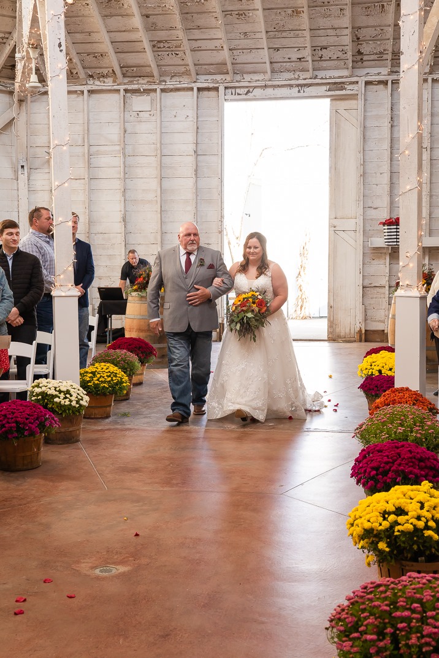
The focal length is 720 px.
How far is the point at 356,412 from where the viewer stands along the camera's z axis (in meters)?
6.85

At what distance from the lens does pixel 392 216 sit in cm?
1274

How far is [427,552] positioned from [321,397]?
15.3ft

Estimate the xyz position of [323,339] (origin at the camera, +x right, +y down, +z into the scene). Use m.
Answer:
(1.94, 0.20, 13.43)

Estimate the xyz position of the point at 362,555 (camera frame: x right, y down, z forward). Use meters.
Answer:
(0.69, 1.09, 3.46)

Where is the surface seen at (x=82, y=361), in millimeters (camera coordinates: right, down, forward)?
(-1447, 340, 7594)

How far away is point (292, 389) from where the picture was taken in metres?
6.67

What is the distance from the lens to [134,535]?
12.1ft

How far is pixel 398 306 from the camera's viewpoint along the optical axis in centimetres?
563

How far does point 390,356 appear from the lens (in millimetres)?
6695

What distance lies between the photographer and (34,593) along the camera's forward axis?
9.99 feet

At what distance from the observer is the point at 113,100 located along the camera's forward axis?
13.3 metres

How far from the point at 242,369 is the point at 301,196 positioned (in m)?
12.2

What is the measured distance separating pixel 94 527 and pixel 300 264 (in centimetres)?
1432

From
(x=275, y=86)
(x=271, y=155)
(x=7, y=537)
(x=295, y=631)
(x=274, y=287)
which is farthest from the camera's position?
(x=271, y=155)

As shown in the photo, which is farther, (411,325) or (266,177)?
(266,177)

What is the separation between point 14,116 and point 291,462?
34.1 feet

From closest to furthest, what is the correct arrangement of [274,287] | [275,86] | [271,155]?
[274,287] → [275,86] → [271,155]

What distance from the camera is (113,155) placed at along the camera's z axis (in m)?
13.3

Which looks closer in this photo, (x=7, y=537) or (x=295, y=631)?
(x=295, y=631)

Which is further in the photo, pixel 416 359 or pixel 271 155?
pixel 271 155

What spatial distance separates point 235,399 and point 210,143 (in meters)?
7.89

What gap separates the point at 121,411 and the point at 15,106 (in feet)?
27.1
